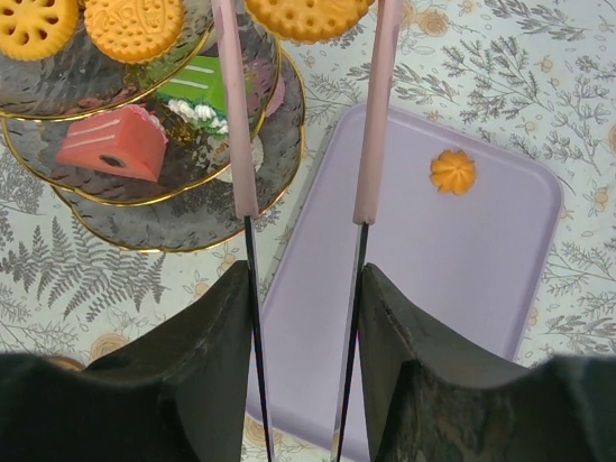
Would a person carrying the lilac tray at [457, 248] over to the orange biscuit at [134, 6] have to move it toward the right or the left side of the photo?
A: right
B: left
B
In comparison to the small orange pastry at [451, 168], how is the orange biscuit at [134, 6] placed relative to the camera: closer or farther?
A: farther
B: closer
B
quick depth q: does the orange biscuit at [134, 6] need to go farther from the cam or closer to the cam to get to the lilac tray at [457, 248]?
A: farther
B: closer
A
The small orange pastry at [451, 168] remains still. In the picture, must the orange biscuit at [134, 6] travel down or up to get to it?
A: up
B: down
B
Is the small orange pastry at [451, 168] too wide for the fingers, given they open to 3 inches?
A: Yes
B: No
B
